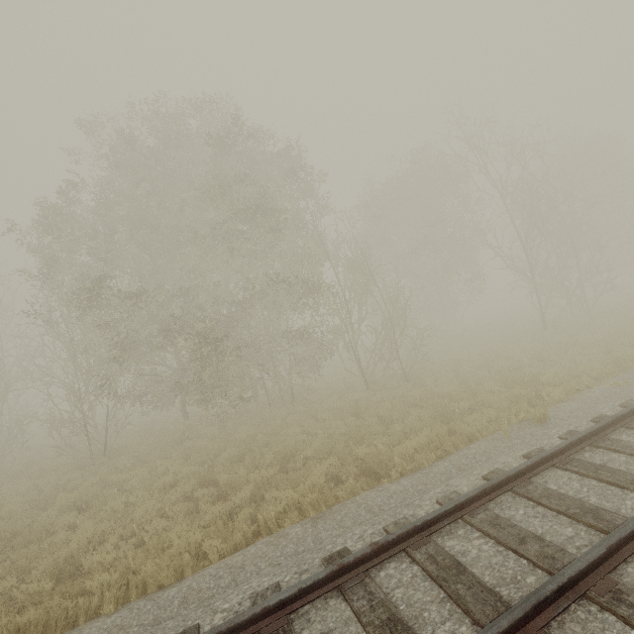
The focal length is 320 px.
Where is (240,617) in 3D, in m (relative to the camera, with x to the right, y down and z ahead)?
(-0.84, 3.29, 3.47)

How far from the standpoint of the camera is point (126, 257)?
54.3 ft

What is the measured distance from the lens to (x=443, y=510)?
443cm

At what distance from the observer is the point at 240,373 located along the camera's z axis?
1580 cm

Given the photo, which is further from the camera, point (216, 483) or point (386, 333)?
point (386, 333)

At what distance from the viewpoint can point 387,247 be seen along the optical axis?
26969 millimetres

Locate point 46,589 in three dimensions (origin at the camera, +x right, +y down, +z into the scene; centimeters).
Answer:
(-467, 470, 546)

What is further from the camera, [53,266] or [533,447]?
[53,266]

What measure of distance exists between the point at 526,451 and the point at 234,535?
5.70m

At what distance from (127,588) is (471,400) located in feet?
33.1

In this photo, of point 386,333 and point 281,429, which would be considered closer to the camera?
point 281,429

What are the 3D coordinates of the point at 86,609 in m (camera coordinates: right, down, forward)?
(-3.69, 4.69, 5.08)

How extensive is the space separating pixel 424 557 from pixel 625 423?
16.1ft

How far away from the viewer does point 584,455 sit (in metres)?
5.34

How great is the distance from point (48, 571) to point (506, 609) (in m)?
7.70

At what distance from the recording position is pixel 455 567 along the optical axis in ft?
12.1

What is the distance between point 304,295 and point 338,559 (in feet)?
36.9

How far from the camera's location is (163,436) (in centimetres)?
1479

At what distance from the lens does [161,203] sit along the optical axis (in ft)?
50.8

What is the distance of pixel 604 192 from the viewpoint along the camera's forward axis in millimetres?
30328

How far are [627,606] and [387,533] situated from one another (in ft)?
8.19

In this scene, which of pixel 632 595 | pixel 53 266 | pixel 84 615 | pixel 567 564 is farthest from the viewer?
pixel 53 266

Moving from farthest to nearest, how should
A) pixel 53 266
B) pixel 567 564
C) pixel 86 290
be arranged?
1. pixel 53 266
2. pixel 86 290
3. pixel 567 564
